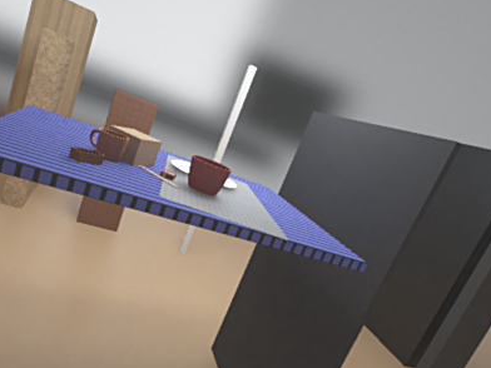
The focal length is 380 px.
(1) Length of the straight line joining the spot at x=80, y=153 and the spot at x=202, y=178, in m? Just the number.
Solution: 0.321
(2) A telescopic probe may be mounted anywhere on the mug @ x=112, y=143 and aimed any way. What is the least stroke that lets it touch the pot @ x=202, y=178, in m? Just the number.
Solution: 0.177
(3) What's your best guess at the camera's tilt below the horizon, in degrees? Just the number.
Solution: 8
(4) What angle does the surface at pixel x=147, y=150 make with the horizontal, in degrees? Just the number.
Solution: 90
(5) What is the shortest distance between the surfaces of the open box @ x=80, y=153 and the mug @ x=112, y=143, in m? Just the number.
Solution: 0.049
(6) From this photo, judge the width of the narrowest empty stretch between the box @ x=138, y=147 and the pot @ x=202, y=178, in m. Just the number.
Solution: 0.120
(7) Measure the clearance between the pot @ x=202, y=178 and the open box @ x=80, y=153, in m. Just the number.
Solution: 0.241
